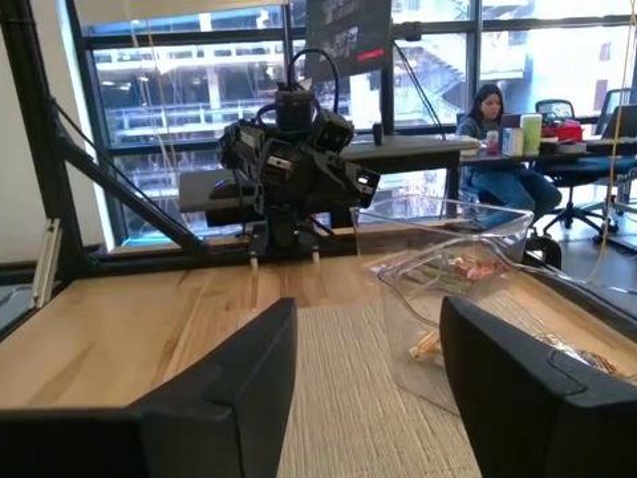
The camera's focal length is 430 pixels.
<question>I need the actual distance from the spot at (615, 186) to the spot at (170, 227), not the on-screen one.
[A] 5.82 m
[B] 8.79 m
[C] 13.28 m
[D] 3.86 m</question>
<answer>[D] 3.86 m</answer>
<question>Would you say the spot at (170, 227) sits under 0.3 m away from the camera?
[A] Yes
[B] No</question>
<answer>[B] No</answer>
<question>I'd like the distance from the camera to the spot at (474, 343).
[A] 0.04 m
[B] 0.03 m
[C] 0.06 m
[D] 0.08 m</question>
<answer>[D] 0.08 m</answer>
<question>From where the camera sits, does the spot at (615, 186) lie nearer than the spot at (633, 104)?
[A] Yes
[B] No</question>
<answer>[B] No</answer>
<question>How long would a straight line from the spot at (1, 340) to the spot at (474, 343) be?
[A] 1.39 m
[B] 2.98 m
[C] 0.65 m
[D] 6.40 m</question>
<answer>[C] 0.65 m</answer>
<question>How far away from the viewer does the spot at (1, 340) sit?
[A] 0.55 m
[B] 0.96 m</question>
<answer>[A] 0.55 m</answer>
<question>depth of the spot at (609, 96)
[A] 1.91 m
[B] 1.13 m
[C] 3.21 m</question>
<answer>[C] 3.21 m</answer>
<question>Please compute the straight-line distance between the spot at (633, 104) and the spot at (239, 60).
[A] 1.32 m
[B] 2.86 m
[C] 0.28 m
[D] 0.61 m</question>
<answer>[B] 2.86 m</answer>
